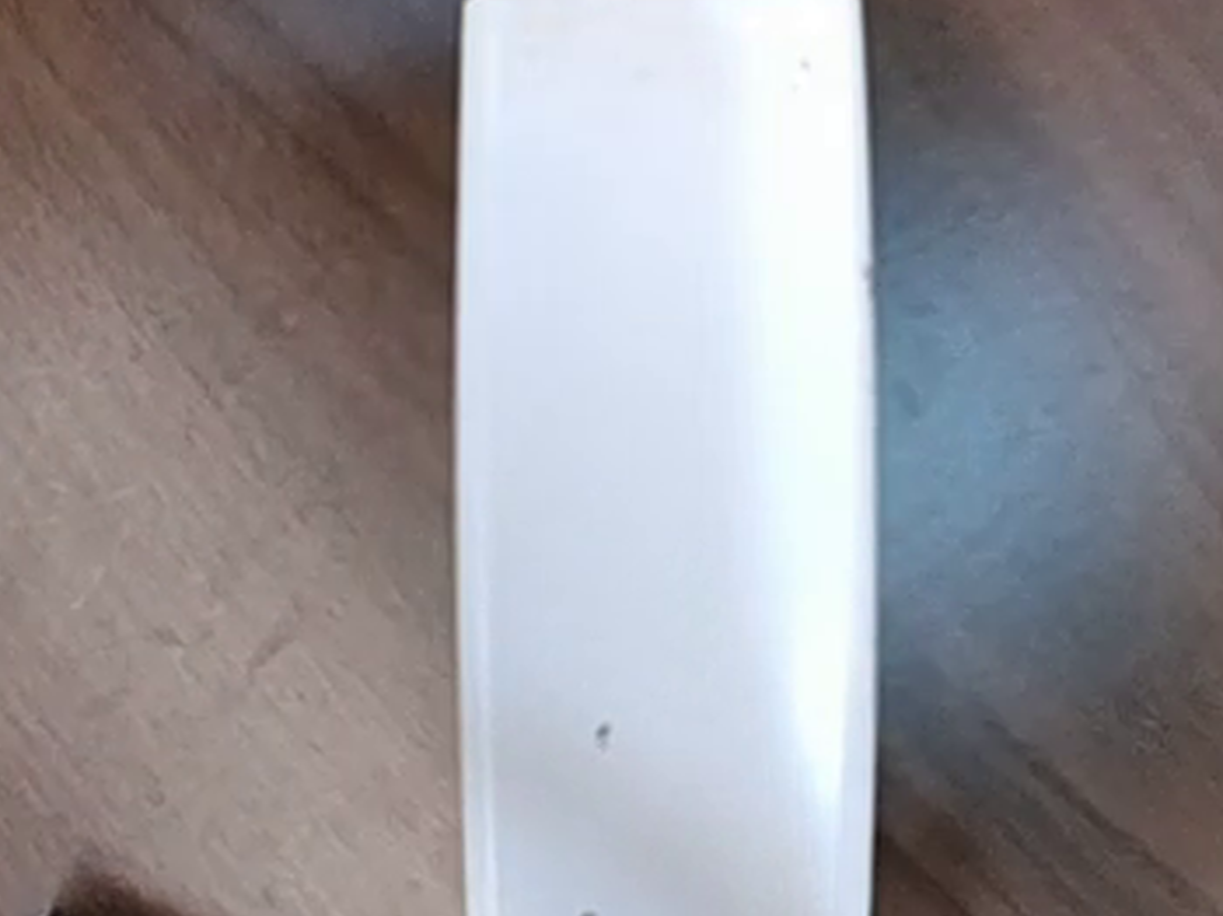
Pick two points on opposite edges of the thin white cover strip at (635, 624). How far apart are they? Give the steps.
True span ~ 2.8 cm
Opposite edges: (459, 624), (875, 624)
Apparent span = 875 - 459 = 416 px
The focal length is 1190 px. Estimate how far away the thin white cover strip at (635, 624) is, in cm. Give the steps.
Distance = focal length * true span / apparent span = 1190 * 2.8 / 416 = 8.0 cm
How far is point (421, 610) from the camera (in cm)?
12.4
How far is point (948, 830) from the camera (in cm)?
12.3
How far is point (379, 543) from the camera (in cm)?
12.4
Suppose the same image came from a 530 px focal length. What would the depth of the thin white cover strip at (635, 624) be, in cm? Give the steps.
Distance = focal length * true span / apparent span = 530 * 2.8 / 416 = 3.6 cm
